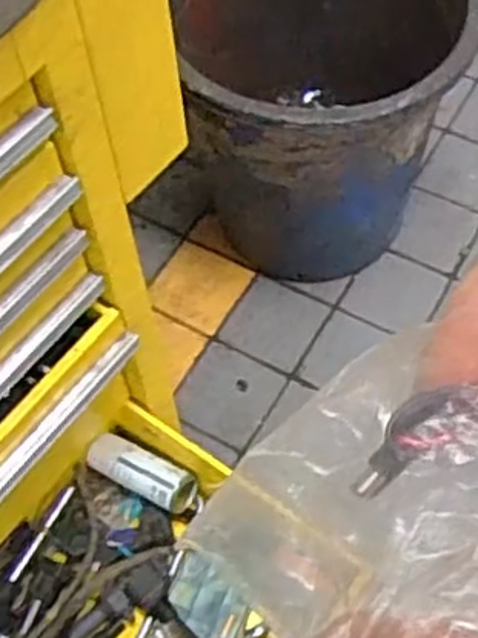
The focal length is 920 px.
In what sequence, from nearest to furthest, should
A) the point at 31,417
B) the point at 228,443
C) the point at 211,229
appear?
the point at 31,417
the point at 228,443
the point at 211,229

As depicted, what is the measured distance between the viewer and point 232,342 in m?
1.648

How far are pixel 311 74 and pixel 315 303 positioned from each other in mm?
419

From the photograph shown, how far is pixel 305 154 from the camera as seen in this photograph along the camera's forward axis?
4.374 feet

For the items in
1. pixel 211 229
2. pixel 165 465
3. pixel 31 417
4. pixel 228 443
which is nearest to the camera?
pixel 31 417

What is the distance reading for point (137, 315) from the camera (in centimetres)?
162.0

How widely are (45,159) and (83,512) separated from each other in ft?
1.984

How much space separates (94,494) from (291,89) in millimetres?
858

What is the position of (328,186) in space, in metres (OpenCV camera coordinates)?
(0.134, -0.199, 1.382)

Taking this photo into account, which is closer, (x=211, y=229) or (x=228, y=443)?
(x=228, y=443)

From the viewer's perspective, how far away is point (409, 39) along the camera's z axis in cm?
160.4

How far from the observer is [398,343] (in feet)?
1.036

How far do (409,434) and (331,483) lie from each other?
0.040 metres

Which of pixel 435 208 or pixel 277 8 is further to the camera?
pixel 435 208

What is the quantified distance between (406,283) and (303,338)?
0.210 metres

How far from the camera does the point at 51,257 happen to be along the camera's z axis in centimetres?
81.0

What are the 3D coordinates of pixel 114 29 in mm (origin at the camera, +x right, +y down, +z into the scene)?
(-100, -232, 744)

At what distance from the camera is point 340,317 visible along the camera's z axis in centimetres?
165.6

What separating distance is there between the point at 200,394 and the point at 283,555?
1.285 metres

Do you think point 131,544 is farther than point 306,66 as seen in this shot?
No

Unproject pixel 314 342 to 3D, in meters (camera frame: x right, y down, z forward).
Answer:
(0.136, 0.041, 1.654)

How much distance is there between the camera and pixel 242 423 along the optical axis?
156.2 cm

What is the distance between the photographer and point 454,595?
271mm
